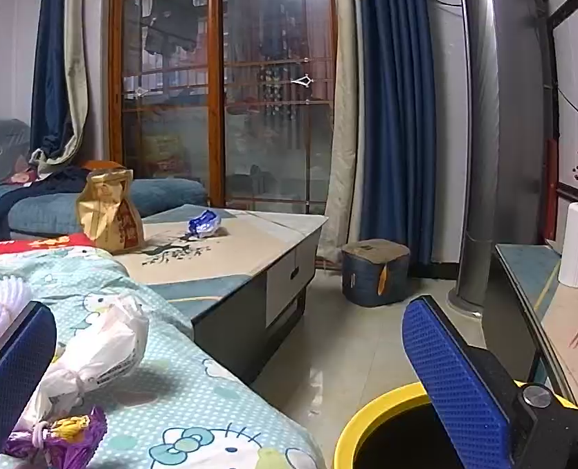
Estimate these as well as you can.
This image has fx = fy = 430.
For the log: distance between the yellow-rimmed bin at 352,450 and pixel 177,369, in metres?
0.18 m

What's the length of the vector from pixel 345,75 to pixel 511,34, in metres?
0.87 m

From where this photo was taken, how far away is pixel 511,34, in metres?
1.52 m

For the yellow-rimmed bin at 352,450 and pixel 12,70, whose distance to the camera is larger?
pixel 12,70

